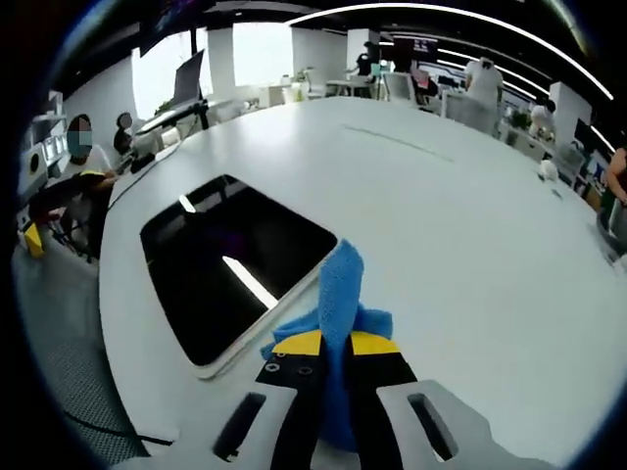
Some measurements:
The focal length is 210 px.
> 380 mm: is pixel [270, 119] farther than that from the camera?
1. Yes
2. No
1
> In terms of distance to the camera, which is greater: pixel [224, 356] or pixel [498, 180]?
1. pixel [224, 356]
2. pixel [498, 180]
2
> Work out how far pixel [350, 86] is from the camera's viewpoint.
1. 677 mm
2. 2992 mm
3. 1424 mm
2
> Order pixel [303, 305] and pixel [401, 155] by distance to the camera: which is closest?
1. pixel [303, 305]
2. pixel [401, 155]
1
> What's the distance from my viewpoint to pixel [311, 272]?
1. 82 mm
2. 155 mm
2
